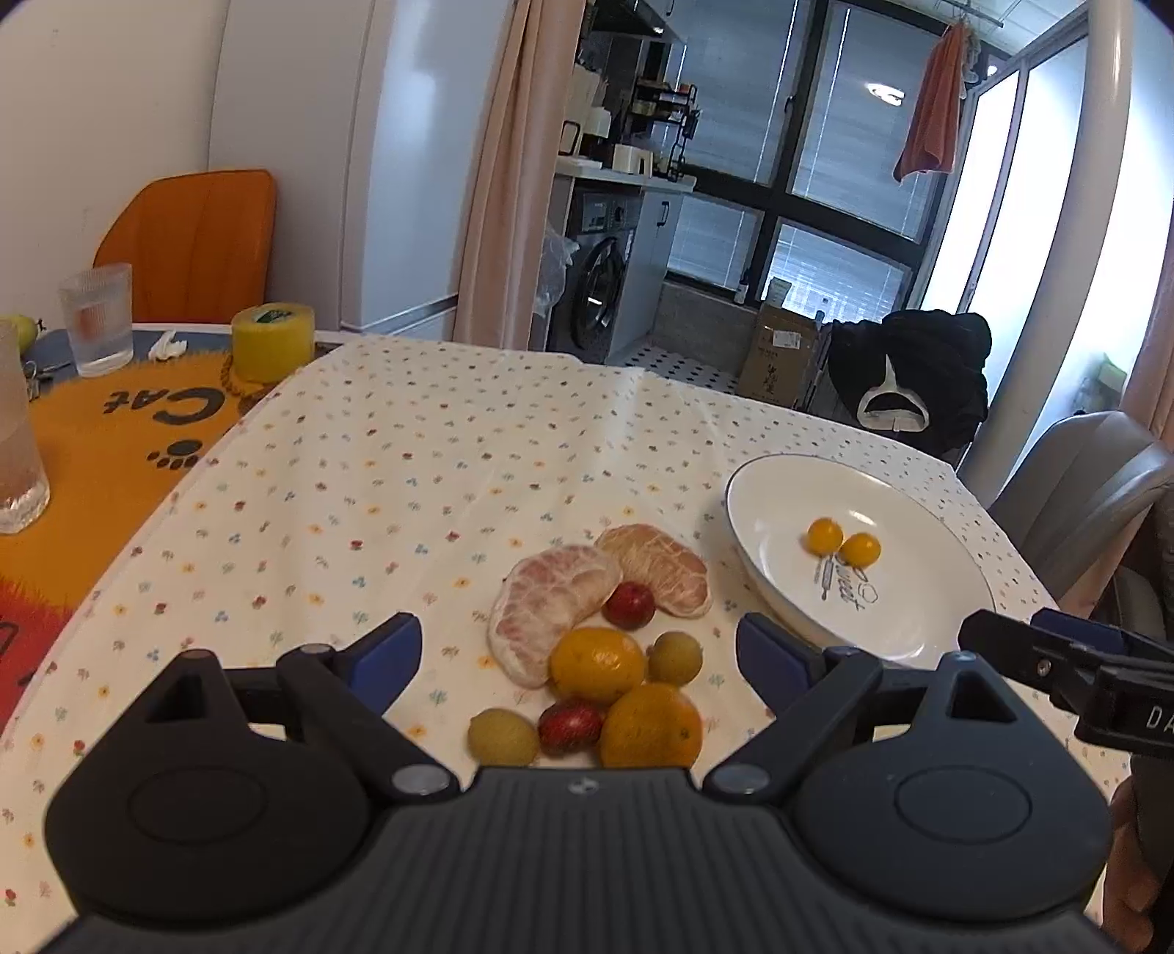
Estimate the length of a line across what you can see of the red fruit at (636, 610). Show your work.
Actual size ≈ 2.4 cm
Endpoints: (612, 593), (650, 620)
Apparent size = √((650 - 612)² + (620 - 593)²) = 47 px
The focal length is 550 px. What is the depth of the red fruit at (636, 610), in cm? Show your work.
Depth = focal length · actual size / apparent size = 550 · 2.4 / 47 = 28.1 cm
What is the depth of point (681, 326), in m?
2.799
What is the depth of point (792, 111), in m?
2.095
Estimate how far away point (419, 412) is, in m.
0.409
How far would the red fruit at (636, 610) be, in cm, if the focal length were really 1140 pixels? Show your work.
Depth = focal length · actual size / apparent size = 1140 · 2.4 / 47 = 58.2 cm
